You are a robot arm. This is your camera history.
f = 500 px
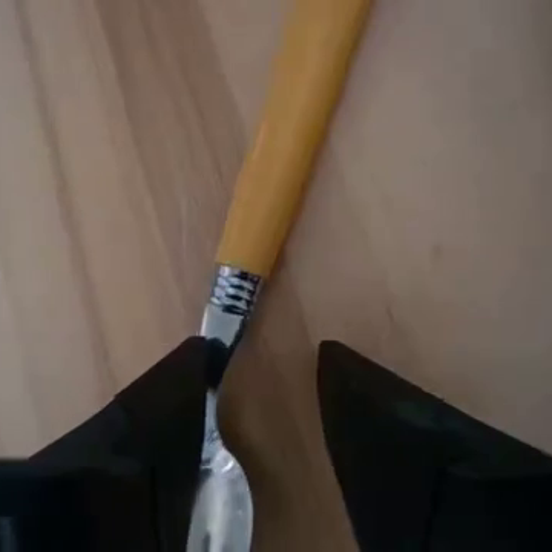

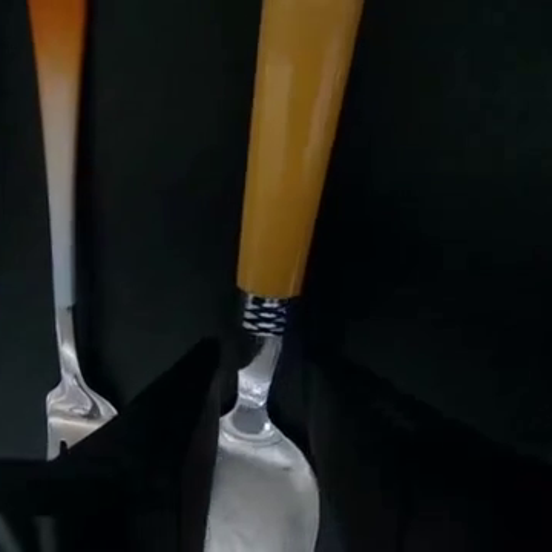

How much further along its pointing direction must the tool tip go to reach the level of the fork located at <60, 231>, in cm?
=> 1.0 centimetres
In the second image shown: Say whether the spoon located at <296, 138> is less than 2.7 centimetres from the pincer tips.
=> no
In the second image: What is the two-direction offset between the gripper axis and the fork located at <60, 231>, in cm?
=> 4.7 centimetres left; 2.8 centimetres up
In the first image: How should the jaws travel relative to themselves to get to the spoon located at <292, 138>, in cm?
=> 0.4 centimetres right; 4.7 centimetres up; 1.8 centimetres forward
